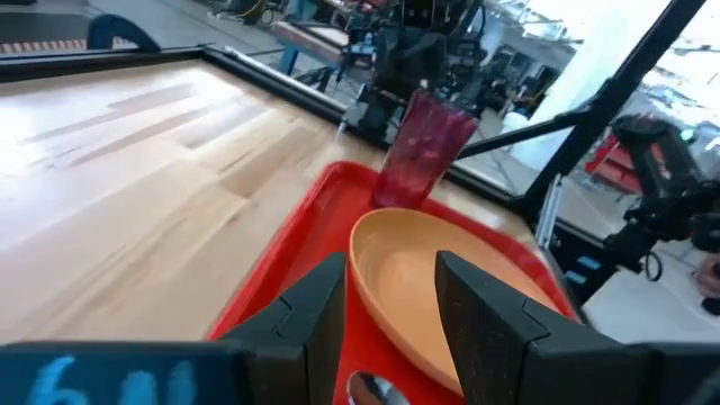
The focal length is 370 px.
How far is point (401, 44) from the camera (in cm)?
51.8
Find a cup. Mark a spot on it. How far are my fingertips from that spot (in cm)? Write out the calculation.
Where the fingertips would meet: pixel (396, 269), depth ≈ 11.0 cm
Cup: pixel (439, 125), depth ≈ 42.0 cm
Forward = object depth − fingertip depth = 42.0 − 11.0 = 31.0 cm
Right of the fingertips ≈ 7.8 cm
Down from the fingertips ≈ -11.1 cm
Total distance = √(forward² + right² + down²) = √(31.0² + 7.8² + (-11.1)²) = 33.8 cm
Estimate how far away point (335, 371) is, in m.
0.086
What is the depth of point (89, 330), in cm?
21.3
